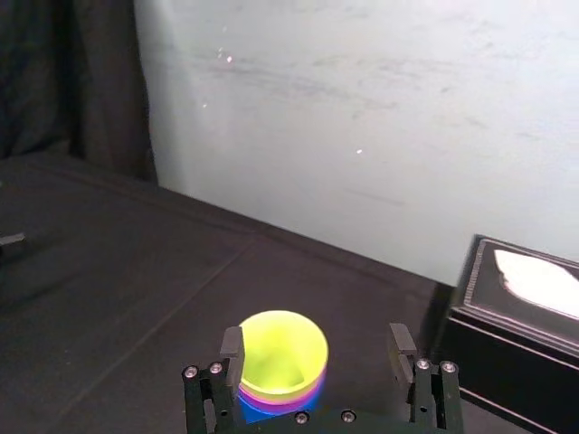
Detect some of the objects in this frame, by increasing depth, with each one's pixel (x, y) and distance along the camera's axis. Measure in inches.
1. black box: [510, 328], 10.3 in
2. black curtain: [71, 80], 29.2 in

